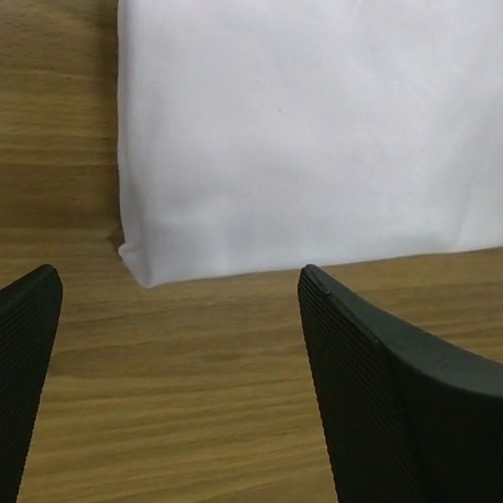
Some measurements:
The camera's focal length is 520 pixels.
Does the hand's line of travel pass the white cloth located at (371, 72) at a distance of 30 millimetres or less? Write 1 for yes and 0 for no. 0
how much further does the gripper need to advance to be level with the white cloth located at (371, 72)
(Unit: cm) Around 8.2 centimetres
